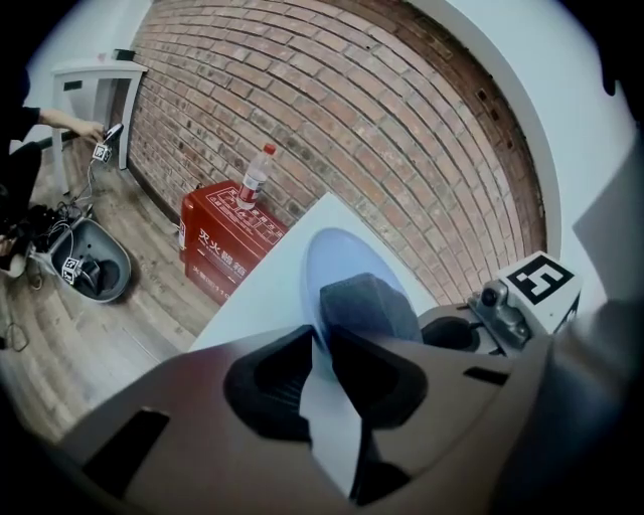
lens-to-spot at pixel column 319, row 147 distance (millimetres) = 417
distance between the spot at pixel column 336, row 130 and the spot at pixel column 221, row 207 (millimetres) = 429
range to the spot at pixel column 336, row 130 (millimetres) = 380
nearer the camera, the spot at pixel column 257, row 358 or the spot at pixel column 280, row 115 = spot at pixel column 257, row 358
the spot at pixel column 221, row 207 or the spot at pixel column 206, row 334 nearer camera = spot at pixel column 206, row 334
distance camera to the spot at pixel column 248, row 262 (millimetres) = 452
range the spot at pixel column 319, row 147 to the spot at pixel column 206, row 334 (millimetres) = 520
